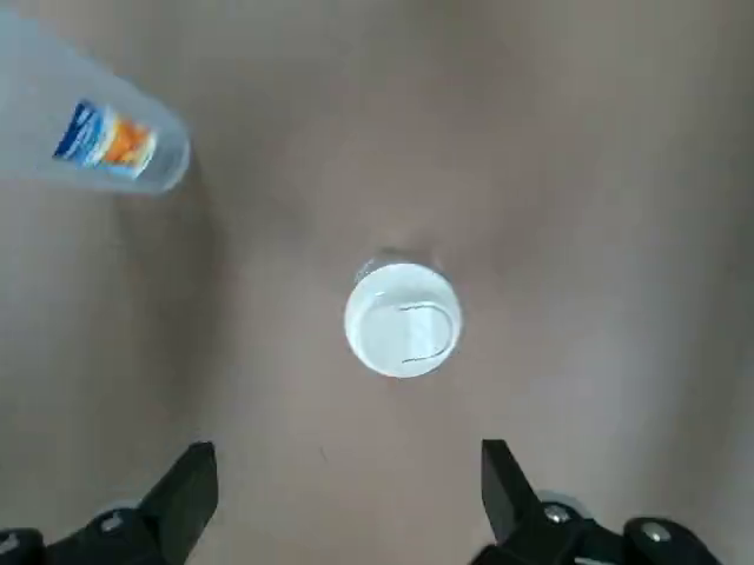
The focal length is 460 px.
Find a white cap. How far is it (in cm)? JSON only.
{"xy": [402, 320], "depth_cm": 20.2}
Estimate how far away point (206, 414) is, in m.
0.464
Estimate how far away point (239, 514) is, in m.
0.475
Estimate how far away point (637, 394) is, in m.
0.473
